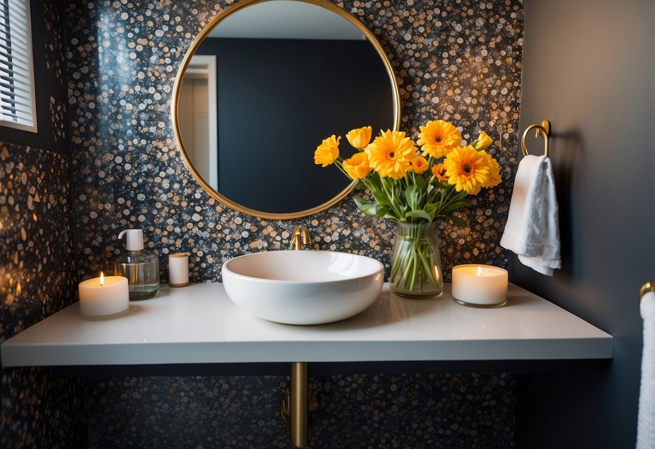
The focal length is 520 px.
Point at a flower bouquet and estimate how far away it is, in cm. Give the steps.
Position in the image: (414, 190)
Edges: (403, 131), (434, 295)
Apparent size = sqrt((434 - 403)^2 + (295 - 131)^2) = 167 px
True size ≈ 39.1 cm
Distance from the camera = focal length * true size / apparent size = 520 * 39.1 / 167 = 121.7 cm
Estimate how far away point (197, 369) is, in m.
1.04
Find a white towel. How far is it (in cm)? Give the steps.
Position in the image: (534, 216)
Edges: (531, 154), (537, 271)
Apparent size = sqrt((537 - 531)^2 + (271 - 154)^2) = 117 px
True size ≈ 26.6 cm
Distance from the camera = focal length * true size / apparent size = 520 * 26.6 / 117 = 118.2 cm
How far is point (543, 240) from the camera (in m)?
1.18
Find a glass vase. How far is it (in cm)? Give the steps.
Position in the image: (416, 261)
Edges: (415, 223), (417, 298)
Apparent size = sqrt((417 - 415)^2 + (298 - 223)^2) = 75 px
True size ≈ 18.1 cm
Distance from the camera = focal length * true size / apparent size = 520 * 18.1 / 75 = 125.5 cm
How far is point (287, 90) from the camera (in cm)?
135.5
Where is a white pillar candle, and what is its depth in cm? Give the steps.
Position in the image: (479, 285)
Edges: (452, 282), (506, 288)
Apparent size = sqrt((506 - 452)^2 + (288 - 282)^2) = 54 px
True size ≈ 12.7 cm
Distance from the camera = focal length * true size / apparent size = 520 * 12.7 / 54 = 122.3 cm
